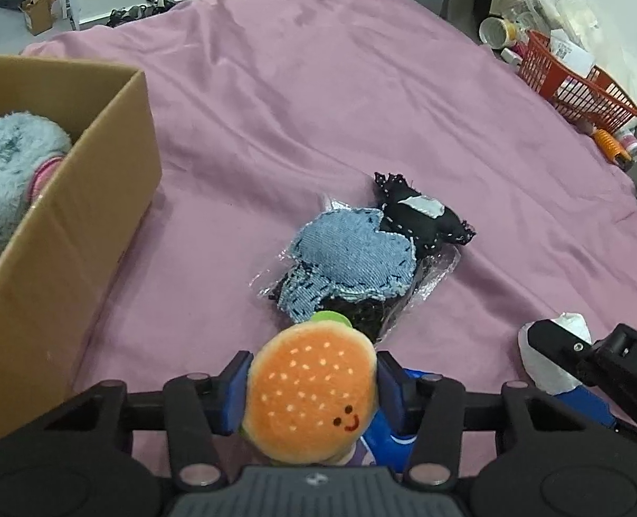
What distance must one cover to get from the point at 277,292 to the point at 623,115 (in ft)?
1.90

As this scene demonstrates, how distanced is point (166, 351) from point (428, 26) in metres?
0.49

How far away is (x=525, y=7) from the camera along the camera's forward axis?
0.52 m

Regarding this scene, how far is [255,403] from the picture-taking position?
0.12m

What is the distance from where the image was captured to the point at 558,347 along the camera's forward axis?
15.9 cm

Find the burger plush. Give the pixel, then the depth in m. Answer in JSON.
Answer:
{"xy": [312, 408], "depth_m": 0.113}

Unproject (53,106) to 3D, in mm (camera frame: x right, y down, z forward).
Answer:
(-147, -86, 170)

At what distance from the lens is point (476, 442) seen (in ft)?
0.59

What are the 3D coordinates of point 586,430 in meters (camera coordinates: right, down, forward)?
(0.058, 0.036, 0.064)

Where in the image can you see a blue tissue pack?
(386,442)

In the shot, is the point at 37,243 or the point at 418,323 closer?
the point at 37,243

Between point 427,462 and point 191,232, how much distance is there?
0.19 metres

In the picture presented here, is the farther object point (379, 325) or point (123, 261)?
point (123, 261)

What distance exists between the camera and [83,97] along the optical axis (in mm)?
166

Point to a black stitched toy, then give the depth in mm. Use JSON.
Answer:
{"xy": [420, 215], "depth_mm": 209}

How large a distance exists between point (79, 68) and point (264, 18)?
27.2 centimetres

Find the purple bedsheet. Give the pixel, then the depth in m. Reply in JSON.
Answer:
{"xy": [320, 99], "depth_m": 0.306}

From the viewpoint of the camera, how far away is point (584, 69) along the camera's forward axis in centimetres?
42.9

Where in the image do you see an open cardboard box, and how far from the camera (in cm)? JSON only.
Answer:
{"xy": [56, 252], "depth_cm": 12.4}

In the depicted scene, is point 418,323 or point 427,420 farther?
point 418,323

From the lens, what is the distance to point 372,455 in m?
0.15

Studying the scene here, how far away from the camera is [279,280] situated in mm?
203

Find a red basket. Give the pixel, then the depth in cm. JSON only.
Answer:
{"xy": [578, 89], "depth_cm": 41.1}
